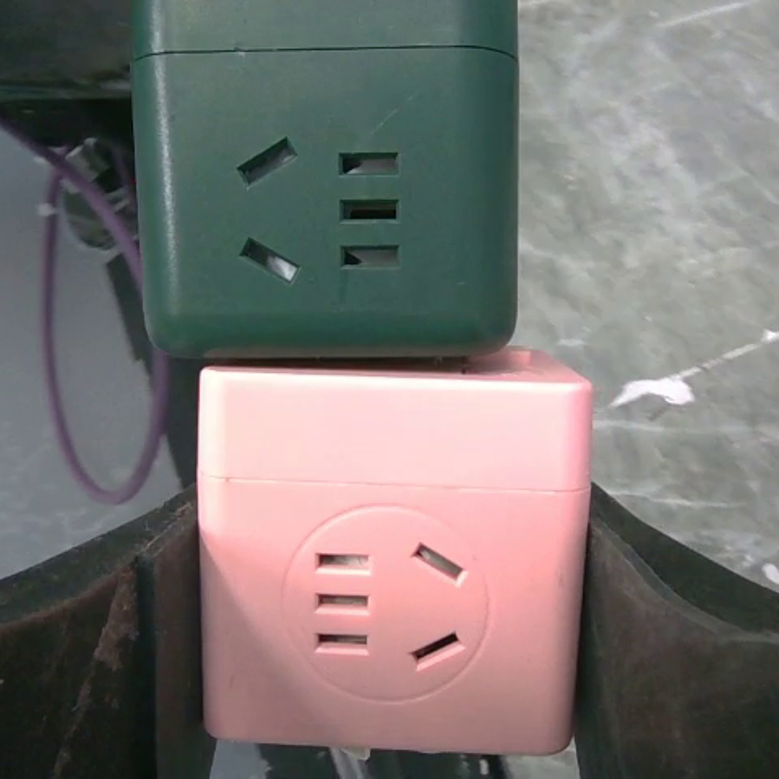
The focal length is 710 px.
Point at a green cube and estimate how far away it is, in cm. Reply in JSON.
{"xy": [325, 179], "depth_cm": 9.7}
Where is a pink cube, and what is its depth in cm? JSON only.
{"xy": [393, 552], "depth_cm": 10.2}
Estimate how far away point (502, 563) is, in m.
0.101
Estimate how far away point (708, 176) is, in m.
0.290
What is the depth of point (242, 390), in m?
0.101
